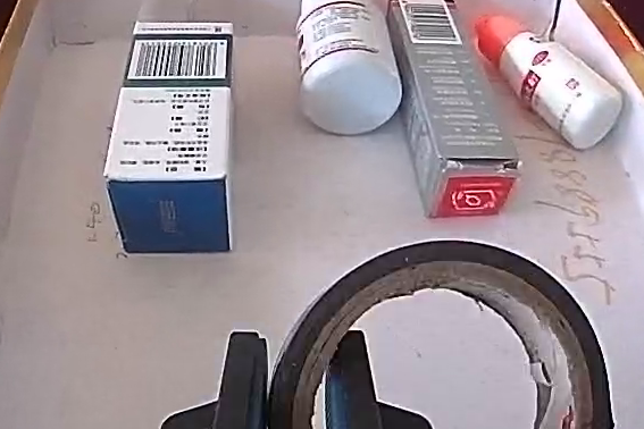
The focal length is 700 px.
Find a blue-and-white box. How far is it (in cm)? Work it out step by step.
Position in the image: (170, 139)
Opposite edges: (109, 137), (232, 138)
Size in the image = √((232 - 109)² + (138 - 137)²) = 123 px
Real size ≈ 3.6 cm
Depth = focal length · real size / size in the image = 700 · 3.6 / 123 = 20.5 cm
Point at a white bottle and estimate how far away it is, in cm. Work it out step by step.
Position in the image: (343, 65)
Opposite edges: (297, 55), (393, 52)
Size in the image = √((393 - 297)² + (55 - 52)²) = 96 px
Real size ≈ 3.3 cm
Depth = focal length · real size / size in the image = 700 · 3.3 / 96 = 24.1 cm
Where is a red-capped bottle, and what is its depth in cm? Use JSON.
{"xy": [552, 83], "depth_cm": 24.3}
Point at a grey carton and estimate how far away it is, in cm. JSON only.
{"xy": [451, 104], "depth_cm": 22.5}
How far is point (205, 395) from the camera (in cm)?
18.0
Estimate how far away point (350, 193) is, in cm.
23.2
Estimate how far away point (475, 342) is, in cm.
19.5
